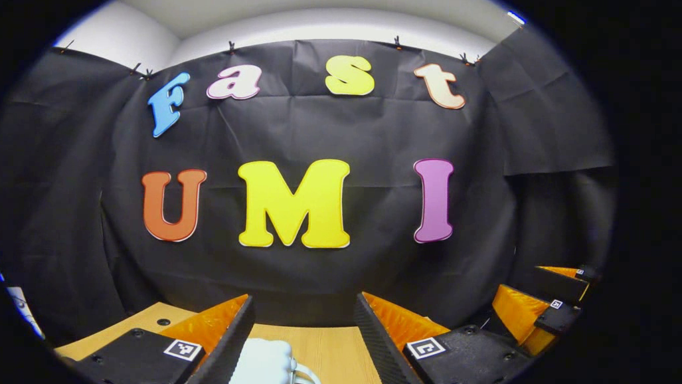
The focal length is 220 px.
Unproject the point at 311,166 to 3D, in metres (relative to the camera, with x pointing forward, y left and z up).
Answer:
(0.613, 0.084, 0.086)

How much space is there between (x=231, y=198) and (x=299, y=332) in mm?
540

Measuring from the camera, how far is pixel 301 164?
2.008 ft

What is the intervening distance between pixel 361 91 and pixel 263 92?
1.111 ft

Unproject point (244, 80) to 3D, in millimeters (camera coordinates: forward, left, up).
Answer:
(632, 334, 487)

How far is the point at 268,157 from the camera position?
1.989 ft

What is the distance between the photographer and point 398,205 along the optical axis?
61.7cm

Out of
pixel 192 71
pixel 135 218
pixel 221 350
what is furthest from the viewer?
pixel 192 71

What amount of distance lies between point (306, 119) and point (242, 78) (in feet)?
1.121

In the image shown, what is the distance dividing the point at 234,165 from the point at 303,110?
298 mm

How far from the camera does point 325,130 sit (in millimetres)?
633

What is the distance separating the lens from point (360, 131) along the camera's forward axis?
0.643 metres

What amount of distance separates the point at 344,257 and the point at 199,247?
1.531 feet

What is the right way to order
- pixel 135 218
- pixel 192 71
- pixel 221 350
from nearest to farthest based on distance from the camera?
pixel 221 350 < pixel 135 218 < pixel 192 71

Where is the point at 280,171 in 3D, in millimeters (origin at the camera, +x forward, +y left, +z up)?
(604, 176, 69)

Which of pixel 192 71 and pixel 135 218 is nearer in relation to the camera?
pixel 135 218

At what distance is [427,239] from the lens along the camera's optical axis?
61.8cm

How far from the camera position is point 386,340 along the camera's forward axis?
7.6cm

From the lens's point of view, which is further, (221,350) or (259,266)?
(259,266)

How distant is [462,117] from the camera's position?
0.700 m

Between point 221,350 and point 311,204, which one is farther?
point 311,204

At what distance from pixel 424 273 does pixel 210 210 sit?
0.731 meters

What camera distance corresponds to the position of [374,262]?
598mm
